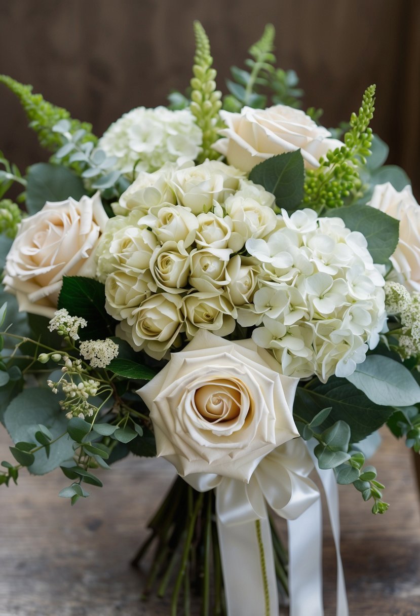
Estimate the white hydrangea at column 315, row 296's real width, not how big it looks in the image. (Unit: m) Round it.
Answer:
0.10 metres
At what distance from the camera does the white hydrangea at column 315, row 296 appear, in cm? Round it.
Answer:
49 centimetres
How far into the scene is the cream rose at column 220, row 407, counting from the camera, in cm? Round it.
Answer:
49 centimetres
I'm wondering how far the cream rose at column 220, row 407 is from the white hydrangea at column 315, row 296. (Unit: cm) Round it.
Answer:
8 centimetres
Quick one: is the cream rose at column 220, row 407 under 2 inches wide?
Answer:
no
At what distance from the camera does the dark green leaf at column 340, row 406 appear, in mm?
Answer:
549 millimetres
